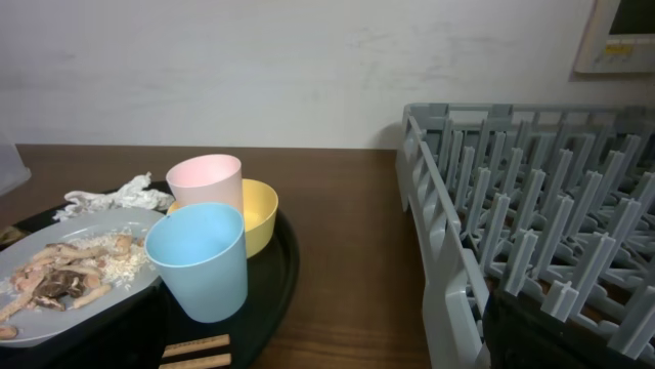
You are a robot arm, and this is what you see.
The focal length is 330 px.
Input: How far in front of the end effector tip, along its axis, is the blue cup? (Unit: meters)
Output: I'd say 0.181 meters.
Input: distance left right from fingers to the plate located at (44, 323)? (Unit: meters)
Output: Just about 0.246 meters to the left.
Input: Compute the distance along the gripper's forward axis from the finger tips to the plate located at (44, 323). (Unit: meters)
Output: Roughly 0.138 meters ahead of the tips.
Input: Are my fingertips within 0.7 meters of the white napkin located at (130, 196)?
Output: yep
